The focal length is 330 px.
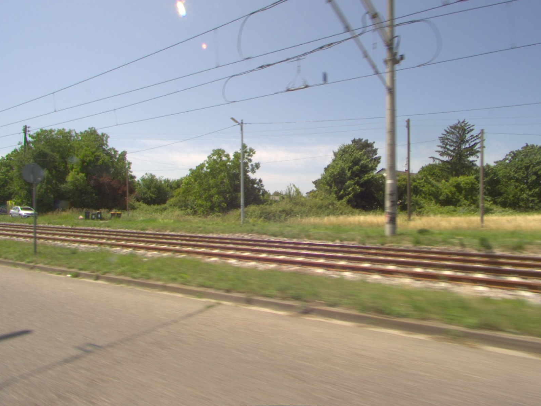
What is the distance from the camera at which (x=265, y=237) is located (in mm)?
15037

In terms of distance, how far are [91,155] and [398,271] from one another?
5037cm

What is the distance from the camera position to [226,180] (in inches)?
1480

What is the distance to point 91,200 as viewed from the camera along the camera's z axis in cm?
4620

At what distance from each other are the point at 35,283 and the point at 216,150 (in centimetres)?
3503

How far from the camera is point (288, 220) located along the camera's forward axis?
100ft

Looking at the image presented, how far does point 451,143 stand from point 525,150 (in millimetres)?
17692

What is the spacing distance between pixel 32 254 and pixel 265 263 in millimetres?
7072

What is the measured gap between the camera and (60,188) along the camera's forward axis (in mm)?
44625

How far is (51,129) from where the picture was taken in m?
49.3

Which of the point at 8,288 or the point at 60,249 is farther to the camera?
the point at 60,249

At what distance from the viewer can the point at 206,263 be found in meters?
8.27

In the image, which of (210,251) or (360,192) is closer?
(210,251)

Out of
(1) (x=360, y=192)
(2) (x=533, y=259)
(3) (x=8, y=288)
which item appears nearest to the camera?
(3) (x=8, y=288)

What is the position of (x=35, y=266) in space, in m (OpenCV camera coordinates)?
(-6.25, 1.64, 8.99)

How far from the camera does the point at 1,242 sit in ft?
41.6

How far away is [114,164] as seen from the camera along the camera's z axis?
55973mm

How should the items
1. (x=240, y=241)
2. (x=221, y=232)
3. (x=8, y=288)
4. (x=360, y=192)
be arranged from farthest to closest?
(x=360, y=192) > (x=221, y=232) > (x=240, y=241) > (x=8, y=288)

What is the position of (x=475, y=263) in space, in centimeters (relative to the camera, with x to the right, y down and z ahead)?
(552, 156, 877)

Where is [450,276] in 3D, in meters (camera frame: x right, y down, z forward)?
(4.02, 1.57, 7.27)

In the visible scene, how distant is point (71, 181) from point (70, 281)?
4513cm

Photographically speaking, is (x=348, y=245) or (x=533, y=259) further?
(x=348, y=245)

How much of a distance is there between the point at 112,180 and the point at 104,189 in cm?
249
